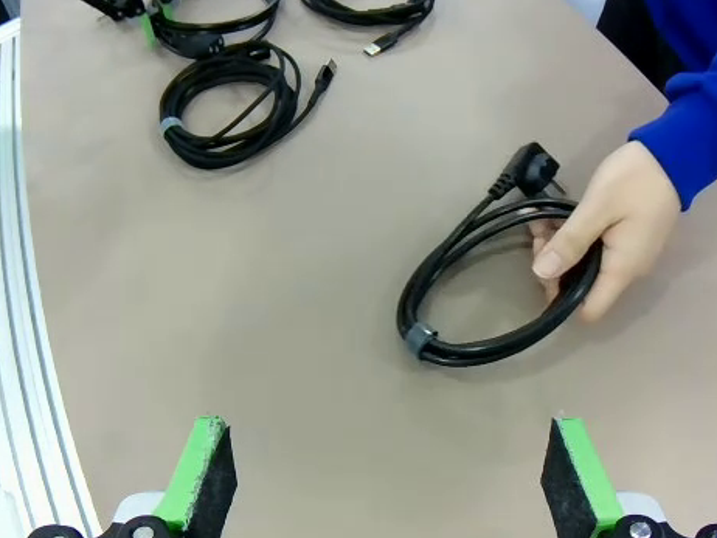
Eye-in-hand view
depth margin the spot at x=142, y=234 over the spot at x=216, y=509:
30.4 cm
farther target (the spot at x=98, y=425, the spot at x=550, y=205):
the spot at x=550, y=205
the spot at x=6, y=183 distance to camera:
63.8 cm
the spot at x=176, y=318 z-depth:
38.4 cm
